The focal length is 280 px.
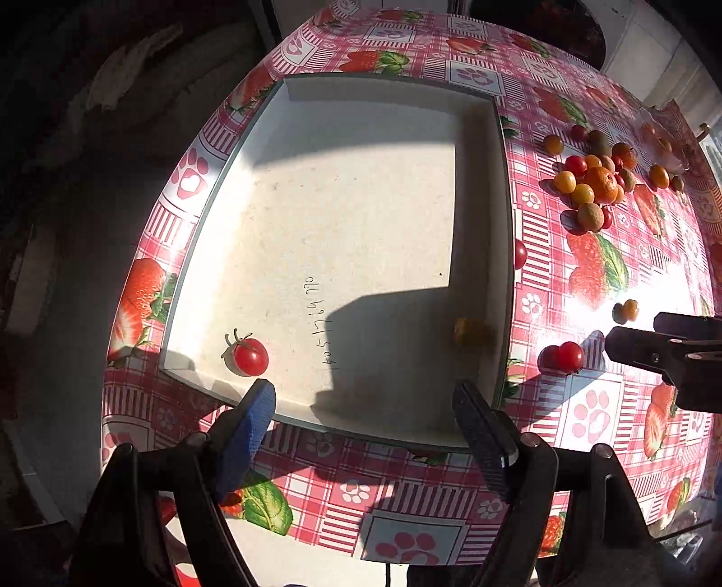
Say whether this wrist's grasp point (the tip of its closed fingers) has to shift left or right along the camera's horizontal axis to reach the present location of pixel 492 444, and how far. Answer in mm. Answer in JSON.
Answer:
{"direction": "right", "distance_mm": 40}

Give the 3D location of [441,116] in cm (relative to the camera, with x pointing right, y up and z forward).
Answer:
(7.8, 18.9, 22.1)

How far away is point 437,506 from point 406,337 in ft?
0.41

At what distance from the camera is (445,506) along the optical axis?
0.497 feet

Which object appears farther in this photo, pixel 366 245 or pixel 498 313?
pixel 366 245

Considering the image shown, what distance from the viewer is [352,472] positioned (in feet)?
0.53

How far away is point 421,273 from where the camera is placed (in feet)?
0.61

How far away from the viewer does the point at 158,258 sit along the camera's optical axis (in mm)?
180

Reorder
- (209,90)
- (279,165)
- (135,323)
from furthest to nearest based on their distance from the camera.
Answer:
(209,90)
(279,165)
(135,323)

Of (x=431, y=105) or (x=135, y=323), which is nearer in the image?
(x=135, y=323)

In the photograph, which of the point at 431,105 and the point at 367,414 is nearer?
the point at 367,414

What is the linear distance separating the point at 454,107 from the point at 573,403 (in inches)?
11.28

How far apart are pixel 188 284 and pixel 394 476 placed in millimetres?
195

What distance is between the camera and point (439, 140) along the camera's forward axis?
0.701 ft

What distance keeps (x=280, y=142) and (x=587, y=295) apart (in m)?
0.31

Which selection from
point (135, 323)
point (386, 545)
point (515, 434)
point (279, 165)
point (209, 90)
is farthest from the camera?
point (209, 90)

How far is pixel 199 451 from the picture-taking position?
0.06 meters

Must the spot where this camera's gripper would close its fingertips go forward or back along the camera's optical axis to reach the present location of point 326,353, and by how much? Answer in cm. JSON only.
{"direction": "forward", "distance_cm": 4.8}

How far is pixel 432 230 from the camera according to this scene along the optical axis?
0.634 feet

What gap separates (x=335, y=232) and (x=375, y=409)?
126 mm

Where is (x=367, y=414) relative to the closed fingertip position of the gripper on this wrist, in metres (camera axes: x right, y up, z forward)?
(0.003, -0.033, 0.038)

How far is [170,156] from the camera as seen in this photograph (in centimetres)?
85.9

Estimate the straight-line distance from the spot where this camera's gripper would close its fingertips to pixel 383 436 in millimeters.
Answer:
37

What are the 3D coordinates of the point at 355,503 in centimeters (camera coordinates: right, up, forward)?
(-0.5, -13.4, 15.7)

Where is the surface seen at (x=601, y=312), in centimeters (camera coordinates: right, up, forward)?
(20.3, -0.4, 17.2)

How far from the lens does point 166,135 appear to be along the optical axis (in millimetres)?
708

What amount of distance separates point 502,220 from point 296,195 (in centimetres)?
15.7
